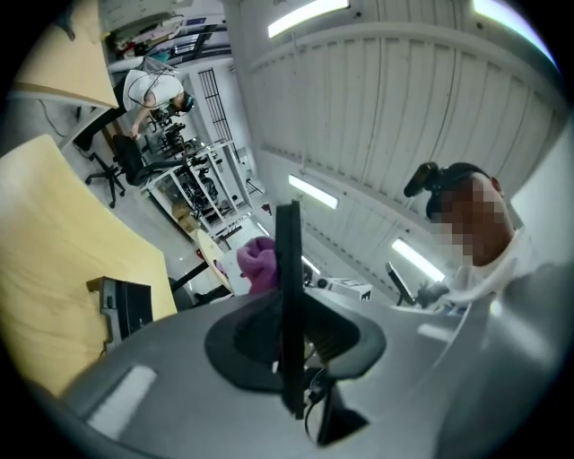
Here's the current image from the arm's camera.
Q1. When you look at this photo, can you tell me which of the two, the surface at (261,156) or the surface at (198,201), is positioned farther away from the camera that took it?
A1. The surface at (261,156)

Q2. Camera-to-surface at (359,134) range? Answer in feet.
A2. 4.6 ft

Q3. If I'm looking through this camera, how far away is the surface at (230,110)? Answer in feet.
A3. 18.6 ft

Q4. What's the range from the camera to the surface at (211,296)? Answer in feet.
A4. 4.4 ft

Q5. From where the camera sits, does the surface at (259,126) lie nearer than the surface at (329,134)?
A5. No

Q6. dist the surface at (230,110) to the surface at (198,201)? Answer in feet.
A6. 21.5 ft

